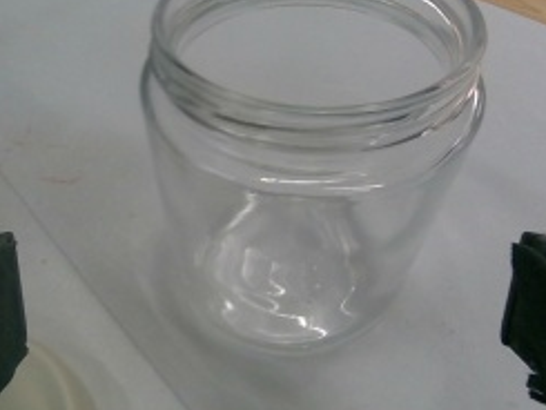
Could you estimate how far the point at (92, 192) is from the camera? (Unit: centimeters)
21.5 centimeters
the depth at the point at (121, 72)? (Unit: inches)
10.8 inches
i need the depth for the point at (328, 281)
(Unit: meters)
0.190 meters
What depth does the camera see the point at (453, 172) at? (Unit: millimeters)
230 millimeters
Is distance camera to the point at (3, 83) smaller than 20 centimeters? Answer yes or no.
no
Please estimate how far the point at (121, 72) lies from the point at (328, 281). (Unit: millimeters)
174 millimeters
